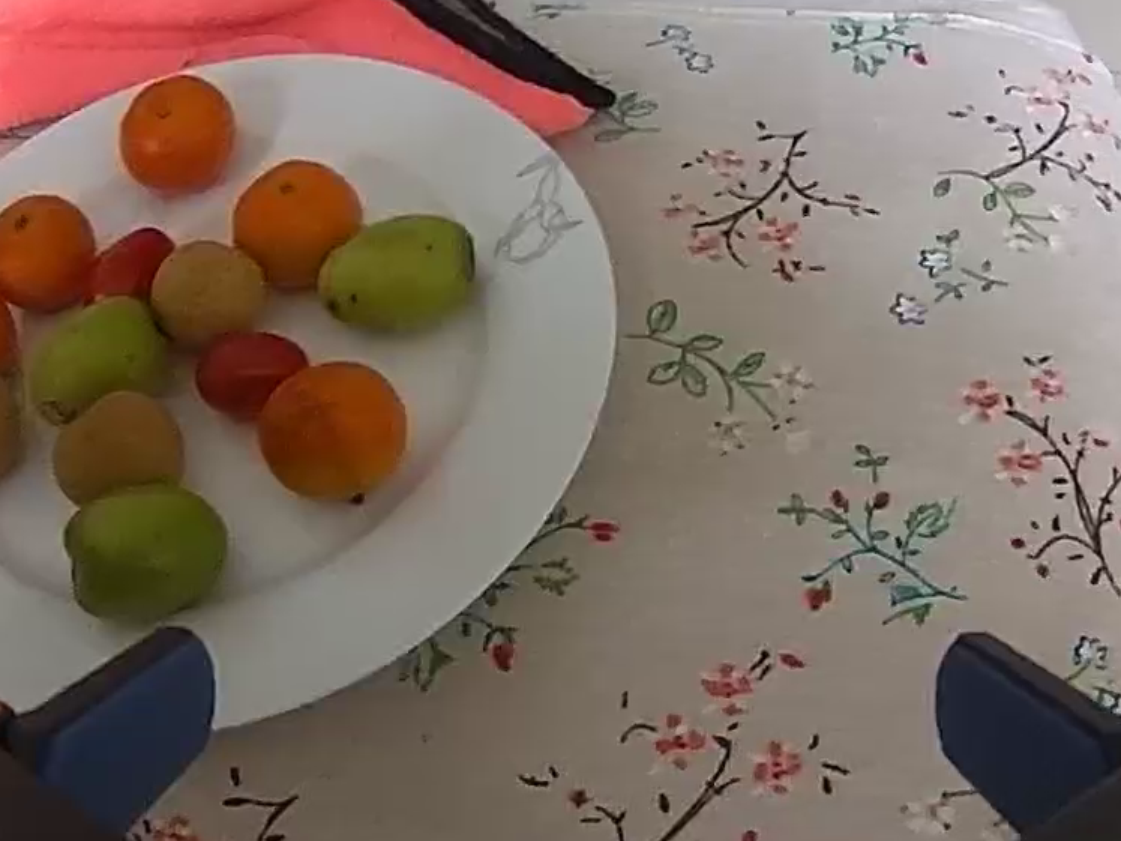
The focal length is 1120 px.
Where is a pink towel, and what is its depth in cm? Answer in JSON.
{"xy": [66, 15], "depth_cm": 32.8}
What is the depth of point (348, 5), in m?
0.334
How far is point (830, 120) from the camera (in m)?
0.321
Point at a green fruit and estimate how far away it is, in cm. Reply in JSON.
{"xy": [150, 550], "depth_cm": 21.4}
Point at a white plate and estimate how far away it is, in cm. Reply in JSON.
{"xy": [326, 590], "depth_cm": 22.7}
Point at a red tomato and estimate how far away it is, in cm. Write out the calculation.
Pixel: (242, 367)
Endpoints: (209, 402), (277, 334)
Span in the image = sqrt((277 - 209)^2 + (402 - 334)^2) = 96 px
Physical span: about 2.3 cm
Depth = focal length * physical span / span in the image = 1120 * 2.3 / 96 = 26.8 cm
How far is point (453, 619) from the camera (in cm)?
21.6
